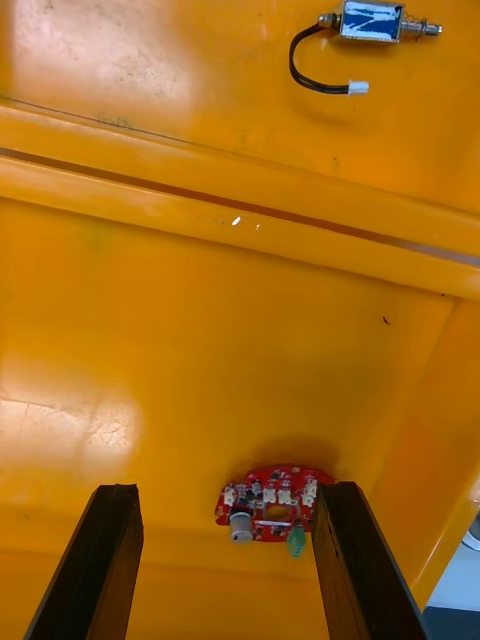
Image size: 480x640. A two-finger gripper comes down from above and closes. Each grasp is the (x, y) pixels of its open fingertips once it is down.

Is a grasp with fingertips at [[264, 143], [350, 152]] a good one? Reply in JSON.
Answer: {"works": false, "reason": "misses"}

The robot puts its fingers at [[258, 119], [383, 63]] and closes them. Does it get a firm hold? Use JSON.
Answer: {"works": true}

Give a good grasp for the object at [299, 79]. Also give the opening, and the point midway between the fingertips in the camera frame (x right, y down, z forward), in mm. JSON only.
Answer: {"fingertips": [[276, 82], [363, 101]], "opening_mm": 45, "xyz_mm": [44, -107, 192]}

